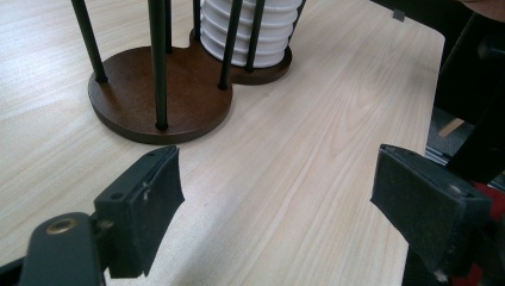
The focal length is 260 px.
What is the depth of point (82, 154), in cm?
16.5
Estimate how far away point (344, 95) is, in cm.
27.0
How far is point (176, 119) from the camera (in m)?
0.185
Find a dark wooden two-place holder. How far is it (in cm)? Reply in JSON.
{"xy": [162, 92], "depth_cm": 14.9}
